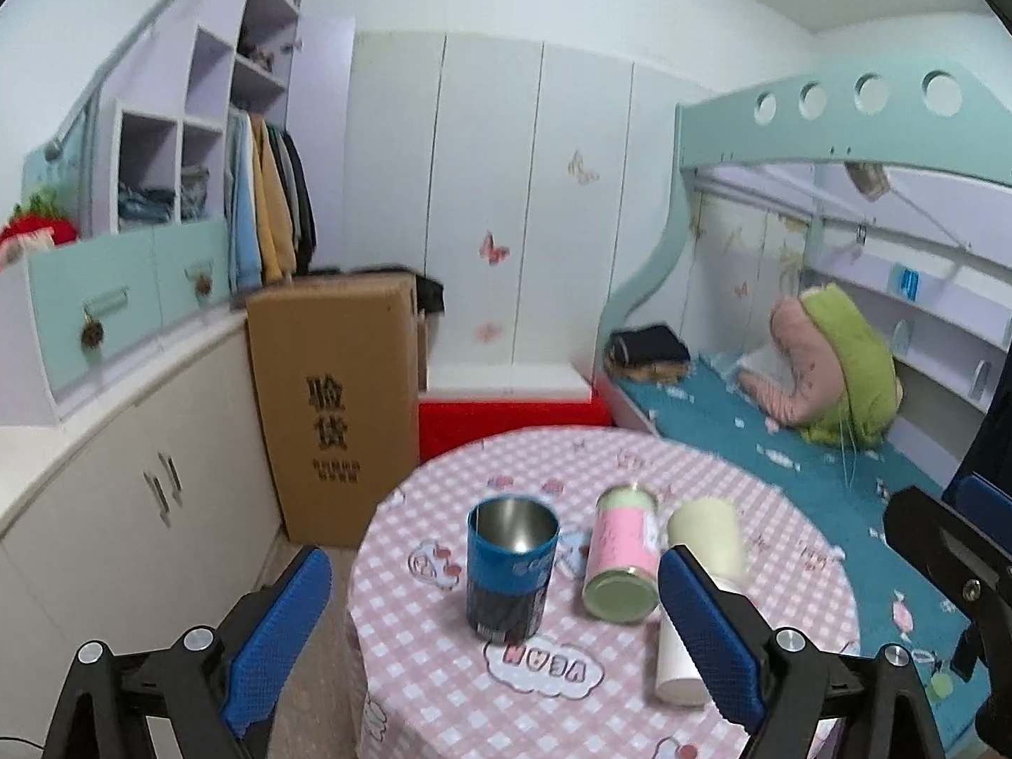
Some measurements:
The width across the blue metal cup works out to 2.4 inches.
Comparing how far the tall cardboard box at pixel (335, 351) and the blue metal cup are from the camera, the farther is the tall cardboard box.
